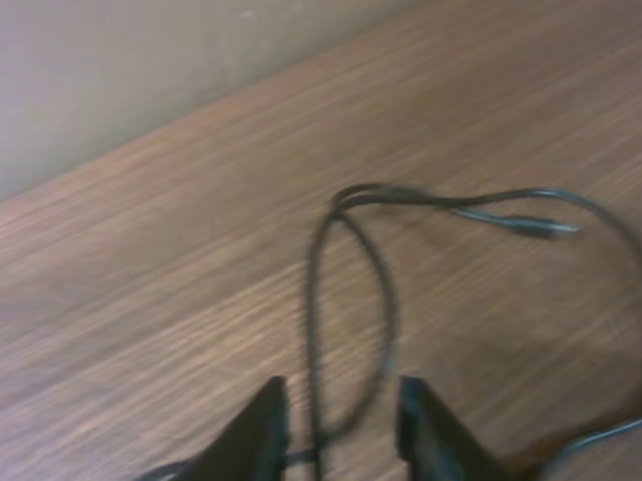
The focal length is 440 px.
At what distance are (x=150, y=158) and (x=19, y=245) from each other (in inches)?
3.17

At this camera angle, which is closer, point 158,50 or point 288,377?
point 288,377

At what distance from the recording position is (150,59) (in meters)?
0.254

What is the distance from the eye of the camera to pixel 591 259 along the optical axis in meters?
0.181

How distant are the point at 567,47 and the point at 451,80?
8.3cm

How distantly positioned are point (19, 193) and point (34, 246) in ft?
0.156

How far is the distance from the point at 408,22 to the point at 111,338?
0.921ft

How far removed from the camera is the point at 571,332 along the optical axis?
0.539 feet

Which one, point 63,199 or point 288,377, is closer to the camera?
point 288,377

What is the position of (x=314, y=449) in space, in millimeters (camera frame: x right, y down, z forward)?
(-2, 74, 155)

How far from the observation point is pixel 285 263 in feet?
0.667

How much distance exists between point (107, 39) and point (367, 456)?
0.239m

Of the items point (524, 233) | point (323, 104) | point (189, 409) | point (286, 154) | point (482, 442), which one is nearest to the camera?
point (482, 442)

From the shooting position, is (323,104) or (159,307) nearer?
(159,307)

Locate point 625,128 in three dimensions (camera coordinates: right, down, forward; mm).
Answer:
(164, -60, 222)

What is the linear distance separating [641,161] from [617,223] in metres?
0.046

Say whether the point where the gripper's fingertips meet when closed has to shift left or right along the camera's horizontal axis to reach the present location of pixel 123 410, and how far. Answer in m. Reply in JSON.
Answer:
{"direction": "left", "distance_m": 0.083}

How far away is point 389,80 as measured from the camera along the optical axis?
0.274 meters

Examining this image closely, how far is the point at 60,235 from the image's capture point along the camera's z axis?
23.4cm

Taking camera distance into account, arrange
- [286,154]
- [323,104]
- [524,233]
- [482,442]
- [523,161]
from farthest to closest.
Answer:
[323,104] → [286,154] → [523,161] → [524,233] → [482,442]

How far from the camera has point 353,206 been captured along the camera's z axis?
8.54 inches

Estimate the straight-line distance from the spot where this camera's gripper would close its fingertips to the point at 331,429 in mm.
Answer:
72

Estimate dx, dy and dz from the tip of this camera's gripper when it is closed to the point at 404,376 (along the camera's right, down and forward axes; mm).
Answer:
(26, 18, 70)

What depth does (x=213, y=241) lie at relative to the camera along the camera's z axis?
0.217 meters

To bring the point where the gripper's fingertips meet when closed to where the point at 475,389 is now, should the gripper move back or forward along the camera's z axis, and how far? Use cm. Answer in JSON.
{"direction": "forward", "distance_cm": 6.3}

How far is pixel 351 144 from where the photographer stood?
244 millimetres

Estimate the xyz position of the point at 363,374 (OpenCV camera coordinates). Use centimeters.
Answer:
(1.7, 5.2, 16.7)
